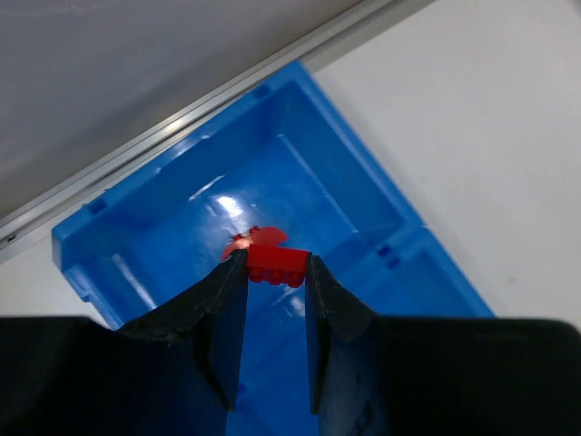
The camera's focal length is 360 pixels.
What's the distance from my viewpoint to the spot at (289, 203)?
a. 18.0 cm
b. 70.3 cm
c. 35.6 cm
c
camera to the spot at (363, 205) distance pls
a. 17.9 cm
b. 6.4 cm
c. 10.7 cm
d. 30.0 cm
d
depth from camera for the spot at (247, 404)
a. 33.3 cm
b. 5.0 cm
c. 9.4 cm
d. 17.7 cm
a
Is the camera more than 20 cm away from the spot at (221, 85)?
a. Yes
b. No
a
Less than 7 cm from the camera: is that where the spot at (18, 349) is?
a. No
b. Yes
b
